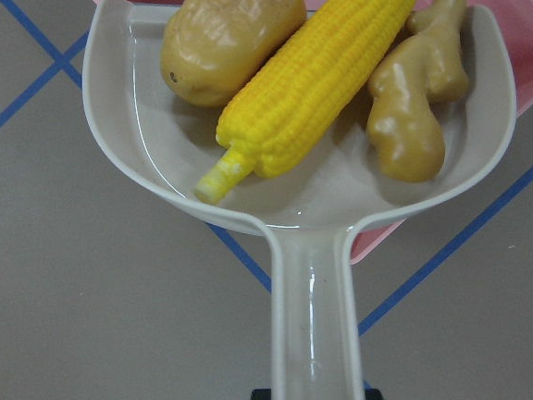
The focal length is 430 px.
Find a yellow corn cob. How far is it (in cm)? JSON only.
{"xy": [323, 77], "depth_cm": 20.7}
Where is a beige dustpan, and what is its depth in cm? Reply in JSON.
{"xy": [156, 132], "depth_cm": 22.7}
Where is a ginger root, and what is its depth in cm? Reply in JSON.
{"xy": [415, 94], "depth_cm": 21.7}
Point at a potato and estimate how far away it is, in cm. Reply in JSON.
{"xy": [231, 29], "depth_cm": 20.4}
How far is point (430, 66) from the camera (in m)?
0.225
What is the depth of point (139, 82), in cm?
23.5
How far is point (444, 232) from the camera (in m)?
0.411
